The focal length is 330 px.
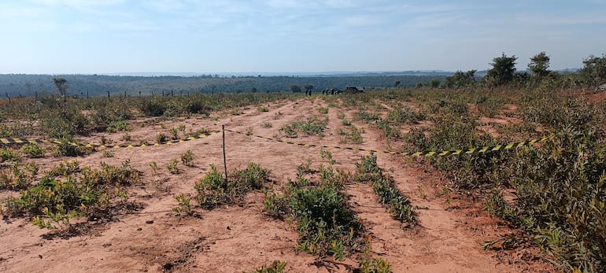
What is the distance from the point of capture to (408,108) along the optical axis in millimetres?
18609

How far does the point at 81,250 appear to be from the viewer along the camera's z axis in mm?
3996

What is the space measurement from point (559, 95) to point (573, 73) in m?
24.2

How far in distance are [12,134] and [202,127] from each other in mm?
6360

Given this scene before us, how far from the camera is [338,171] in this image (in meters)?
6.78

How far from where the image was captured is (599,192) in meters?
3.46

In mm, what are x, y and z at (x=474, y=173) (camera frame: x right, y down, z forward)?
(3115, 673, 6000)

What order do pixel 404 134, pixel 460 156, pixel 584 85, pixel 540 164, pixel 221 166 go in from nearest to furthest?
1. pixel 540 164
2. pixel 460 156
3. pixel 221 166
4. pixel 404 134
5. pixel 584 85

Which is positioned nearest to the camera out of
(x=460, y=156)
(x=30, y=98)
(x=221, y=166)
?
(x=460, y=156)

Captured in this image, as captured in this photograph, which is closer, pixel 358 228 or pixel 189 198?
pixel 358 228

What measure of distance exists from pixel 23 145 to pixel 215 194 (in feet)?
26.3

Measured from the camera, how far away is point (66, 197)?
17.1ft

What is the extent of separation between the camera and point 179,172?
23.5ft

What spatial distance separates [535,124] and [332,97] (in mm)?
26956

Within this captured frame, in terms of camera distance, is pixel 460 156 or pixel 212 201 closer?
pixel 212 201

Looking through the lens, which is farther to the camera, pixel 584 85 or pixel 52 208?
pixel 584 85

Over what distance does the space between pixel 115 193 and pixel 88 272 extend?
2399mm

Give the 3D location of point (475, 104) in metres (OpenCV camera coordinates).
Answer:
(10.05, -1.88, 19.17)

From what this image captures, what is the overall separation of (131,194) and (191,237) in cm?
220

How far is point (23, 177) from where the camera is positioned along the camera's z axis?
20.9 ft

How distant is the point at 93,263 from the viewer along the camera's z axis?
3.74 metres

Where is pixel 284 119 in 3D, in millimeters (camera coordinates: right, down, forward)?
(-955, -894, 17031)

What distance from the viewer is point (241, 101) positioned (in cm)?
2853
